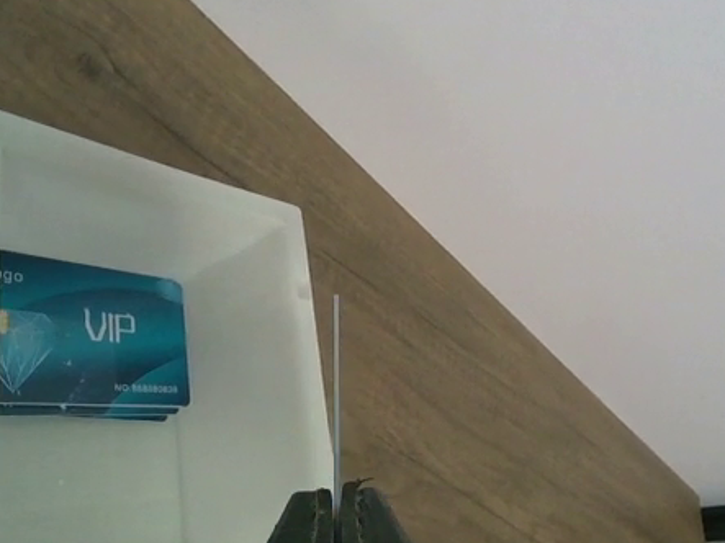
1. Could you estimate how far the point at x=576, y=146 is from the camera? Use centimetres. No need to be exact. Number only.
40
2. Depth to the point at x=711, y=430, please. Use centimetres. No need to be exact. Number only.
61
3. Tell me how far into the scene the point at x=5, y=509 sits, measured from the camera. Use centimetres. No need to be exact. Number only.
20
